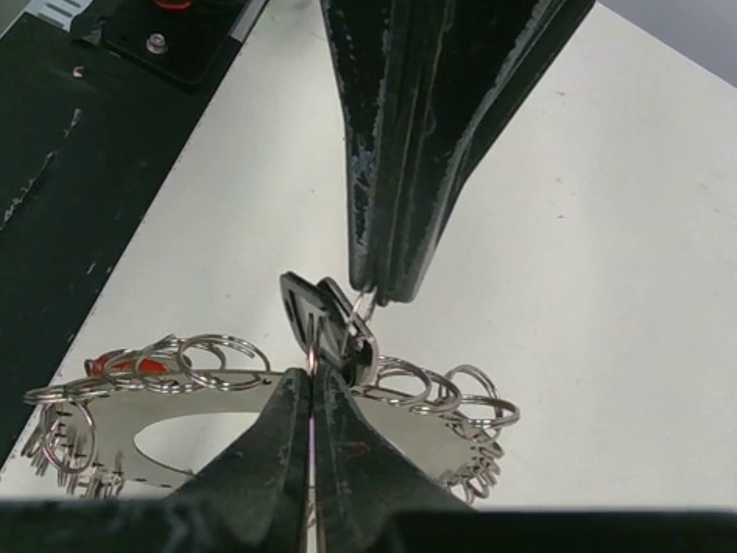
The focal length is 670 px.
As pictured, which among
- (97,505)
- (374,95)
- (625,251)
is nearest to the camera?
(97,505)

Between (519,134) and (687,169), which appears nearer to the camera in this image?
(519,134)

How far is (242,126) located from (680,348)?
36.3 cm

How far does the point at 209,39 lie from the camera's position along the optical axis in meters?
0.461

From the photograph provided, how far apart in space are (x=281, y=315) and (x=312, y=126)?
0.147 meters

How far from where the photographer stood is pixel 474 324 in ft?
1.483

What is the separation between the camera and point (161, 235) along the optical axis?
384mm

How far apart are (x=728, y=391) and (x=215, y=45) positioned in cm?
45.6

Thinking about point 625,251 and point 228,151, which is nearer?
point 228,151

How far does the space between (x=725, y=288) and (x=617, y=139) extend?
0.154 metres

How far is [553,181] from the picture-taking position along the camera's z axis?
1.795ft

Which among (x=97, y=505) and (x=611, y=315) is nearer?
(x=97, y=505)

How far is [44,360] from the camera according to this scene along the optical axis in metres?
0.329

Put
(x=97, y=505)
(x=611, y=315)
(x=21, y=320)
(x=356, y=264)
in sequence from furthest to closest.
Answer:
1. (x=611, y=315)
2. (x=21, y=320)
3. (x=356, y=264)
4. (x=97, y=505)

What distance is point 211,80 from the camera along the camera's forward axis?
451mm

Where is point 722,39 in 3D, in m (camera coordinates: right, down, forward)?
(0.373, -0.250, 0.749)

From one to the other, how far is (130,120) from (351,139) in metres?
0.322

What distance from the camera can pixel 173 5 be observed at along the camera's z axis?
0.459 meters

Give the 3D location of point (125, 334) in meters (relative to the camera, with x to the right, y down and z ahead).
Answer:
(-0.130, 0.031, 0.351)

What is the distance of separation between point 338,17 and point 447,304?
34.4 centimetres

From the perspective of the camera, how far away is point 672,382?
506 mm

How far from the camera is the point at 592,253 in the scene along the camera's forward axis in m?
0.530

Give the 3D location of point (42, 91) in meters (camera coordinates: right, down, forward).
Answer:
(-0.196, -0.111, 0.394)
